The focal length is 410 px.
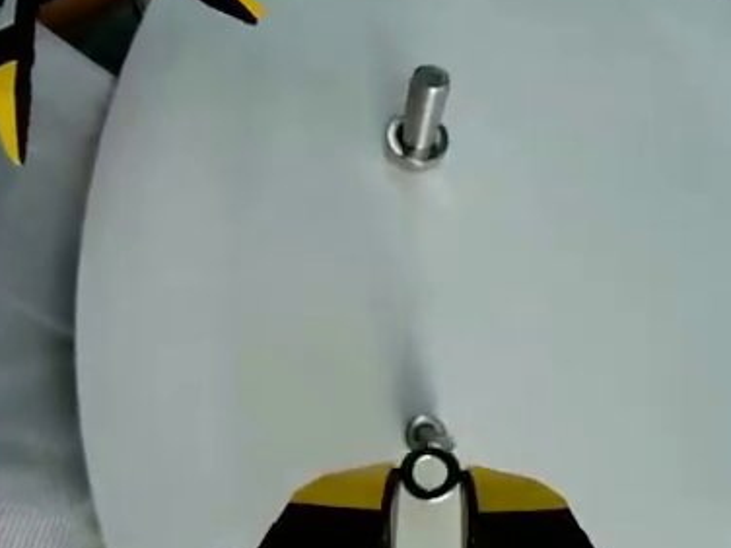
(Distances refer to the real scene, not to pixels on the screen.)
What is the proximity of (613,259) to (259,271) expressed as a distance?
8.09 inches

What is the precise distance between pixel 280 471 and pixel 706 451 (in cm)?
26.0

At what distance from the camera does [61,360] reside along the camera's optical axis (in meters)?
0.220

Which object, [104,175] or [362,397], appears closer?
[362,397]

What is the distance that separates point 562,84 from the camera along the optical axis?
10.20 inches

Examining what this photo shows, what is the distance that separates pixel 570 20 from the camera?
286mm

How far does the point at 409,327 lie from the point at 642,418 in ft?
0.485

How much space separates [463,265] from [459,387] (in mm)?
65

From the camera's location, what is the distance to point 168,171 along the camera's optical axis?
23.6 centimetres

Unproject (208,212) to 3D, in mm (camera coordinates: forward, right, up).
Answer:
(227, -91, 36)

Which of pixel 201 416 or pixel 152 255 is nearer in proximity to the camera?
pixel 201 416

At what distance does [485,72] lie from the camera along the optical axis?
0.260 m

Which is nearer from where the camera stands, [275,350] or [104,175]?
[275,350]

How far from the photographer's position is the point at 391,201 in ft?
0.746

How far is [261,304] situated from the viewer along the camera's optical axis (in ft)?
0.691

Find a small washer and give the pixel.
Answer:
(430, 477)

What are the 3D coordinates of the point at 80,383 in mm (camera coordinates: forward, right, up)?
(198, -172, -62)

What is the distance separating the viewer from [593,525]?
0.170 metres
